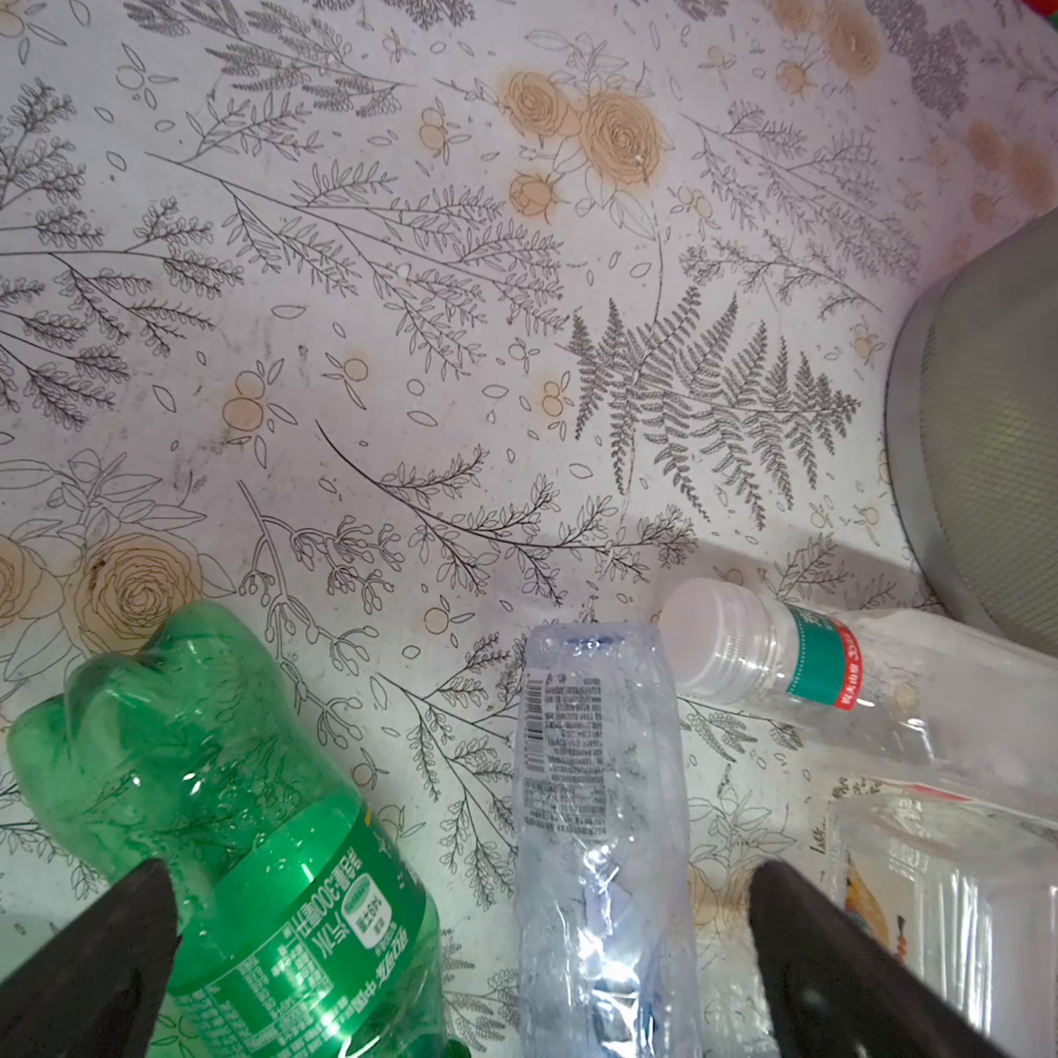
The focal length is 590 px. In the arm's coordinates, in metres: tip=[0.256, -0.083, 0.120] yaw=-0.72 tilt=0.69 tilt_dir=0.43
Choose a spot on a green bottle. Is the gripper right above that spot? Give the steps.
Green bottle: pixel (165, 762)
Going straight down, the gripper lands at: (365, 760)
Gap right in the picture ≈ -0.054 m
Gap up in the picture ≈ 0.011 m
Picture right, in the arm's axes = (cos(yaw), sin(yaw)) = (cos(-0.72), sin(-0.72)) = (0.752, -0.659)
Picture up, in the arm's axes = (-sin(yaw), cos(yaw)) = (0.659, 0.752)
Move = gap right × picture right + gap up × picture up = -0.054 × (0.752, -0.659) + 0.011 × (0.659, 0.752) = (-0.033, 0.044) m
Target = tip + move = (0.256, -0.083) + (-0.033, 0.044) = (0.223, -0.039) m
Distance to move = √((-0.033)² + 0.044²) = 0.055 m
Lined up (within 0.02 m)? 0.055 ≥ 0.02, so no
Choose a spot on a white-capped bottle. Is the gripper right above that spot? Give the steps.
White-capped bottle: pixel (976, 718)
Going straight down, the gripper lands at: (365, 760)
Gap right in the picture ≈ 0.204 m
Gap up in the picture ≈ 0.011 m
Picture right, in the arm's axes = (cos(yaw), sin(yaw)) = (cos(-0.72), sin(-0.72)) = (0.752, -0.659)
Picture up, in the arm's axes = (-sin(yaw), cos(yaw)) = (0.659, 0.752)
Move = gap right × picture right + gap up × picture up = 0.204 × (0.752, -0.659) + 0.011 × (0.659, 0.752) = (0.161, -0.126) m
Target = tip + move = (0.256, -0.083) + (0.161, -0.126) = (0.417, -0.209) m
Distance to move = √(0.161² + (-0.126)²) = 0.204 m
Lined up (within 0.02 m)? 0.204 ≥ 0.02, so no
